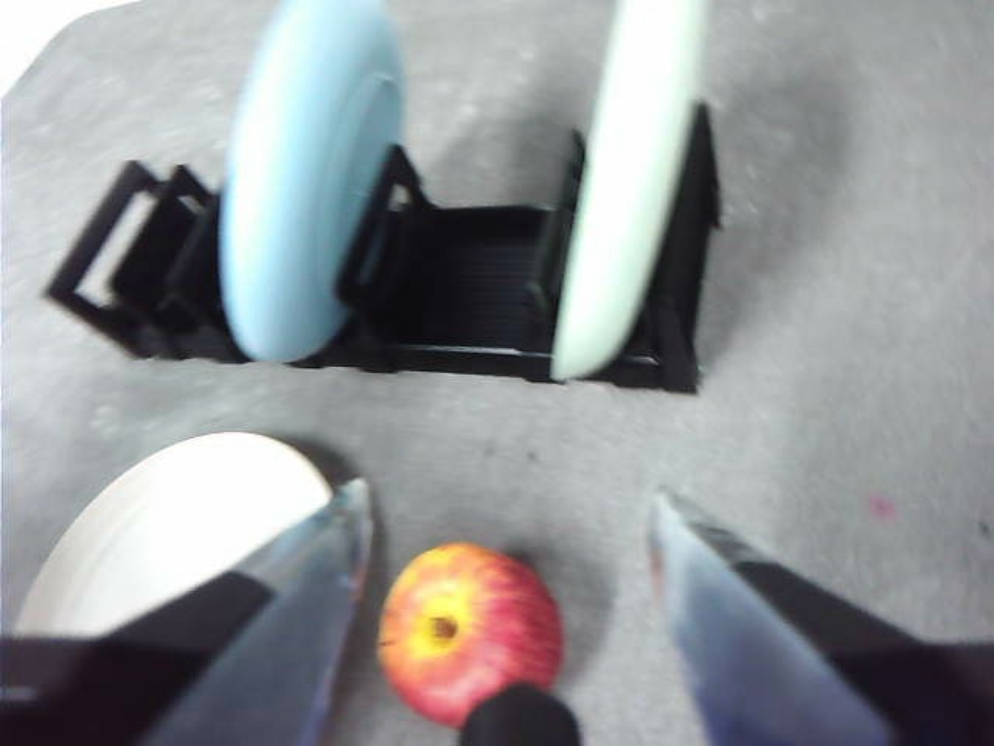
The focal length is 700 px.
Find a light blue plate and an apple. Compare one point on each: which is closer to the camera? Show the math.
Light blue plate: pixel (305, 181), depth ≈ 29.0 cm
Apple: pixel (468, 628), depth ≈ 26.2 cm
Compare the depths: 26.2 < 29.0
Answer: apple
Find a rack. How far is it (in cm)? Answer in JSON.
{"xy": [468, 289], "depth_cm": 42.8}
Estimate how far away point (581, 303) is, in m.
0.247
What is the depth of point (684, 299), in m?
0.311
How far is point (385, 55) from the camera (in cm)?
34.5
